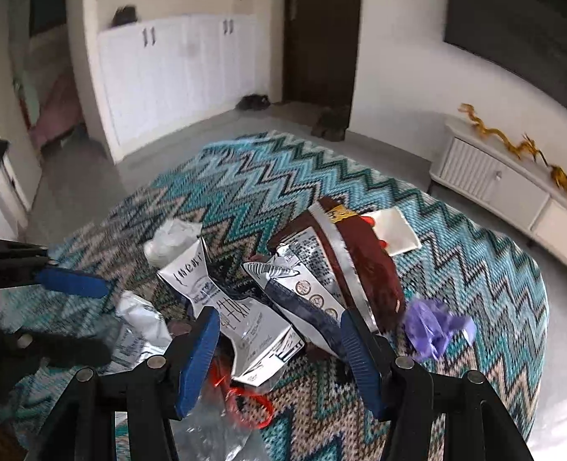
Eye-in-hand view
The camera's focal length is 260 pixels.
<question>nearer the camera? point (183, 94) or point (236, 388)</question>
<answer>Point (236, 388).</answer>
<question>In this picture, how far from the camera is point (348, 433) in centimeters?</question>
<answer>14.0cm.</answer>
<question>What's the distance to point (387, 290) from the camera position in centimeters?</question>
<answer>18.7cm.</answer>
